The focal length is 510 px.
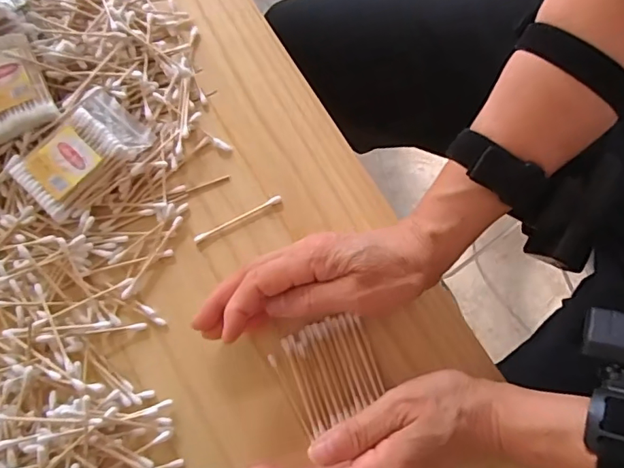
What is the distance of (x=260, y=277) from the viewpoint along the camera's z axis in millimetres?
311

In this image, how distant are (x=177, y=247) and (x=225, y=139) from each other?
0.305ft

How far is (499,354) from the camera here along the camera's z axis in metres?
0.83

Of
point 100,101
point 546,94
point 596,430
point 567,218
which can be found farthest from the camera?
point 100,101

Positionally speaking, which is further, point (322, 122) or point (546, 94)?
point (322, 122)

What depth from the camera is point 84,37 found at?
0.39 metres

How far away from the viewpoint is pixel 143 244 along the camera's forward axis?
0.37 metres

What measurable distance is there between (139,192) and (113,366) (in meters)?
0.13

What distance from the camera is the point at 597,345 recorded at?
11.31 inches

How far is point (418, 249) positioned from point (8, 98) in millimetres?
309

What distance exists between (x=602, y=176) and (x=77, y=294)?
0.36 m

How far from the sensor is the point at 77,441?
313 millimetres

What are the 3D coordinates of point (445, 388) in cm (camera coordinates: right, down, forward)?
(7.7, 8.9, 29.4)

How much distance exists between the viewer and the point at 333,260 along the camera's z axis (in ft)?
0.99

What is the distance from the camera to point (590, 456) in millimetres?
257

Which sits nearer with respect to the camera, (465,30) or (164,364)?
(164,364)

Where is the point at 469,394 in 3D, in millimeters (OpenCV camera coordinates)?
(90, 92, 293)

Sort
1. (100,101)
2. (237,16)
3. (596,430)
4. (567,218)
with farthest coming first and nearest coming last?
(237,16) > (100,101) > (567,218) > (596,430)

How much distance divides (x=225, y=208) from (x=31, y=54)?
181 mm

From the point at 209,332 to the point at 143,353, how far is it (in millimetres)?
54

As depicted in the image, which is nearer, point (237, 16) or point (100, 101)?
point (100, 101)

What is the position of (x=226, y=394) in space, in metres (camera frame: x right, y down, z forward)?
(-0.059, 0.110, 0.348)

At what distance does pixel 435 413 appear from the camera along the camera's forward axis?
0.28 m
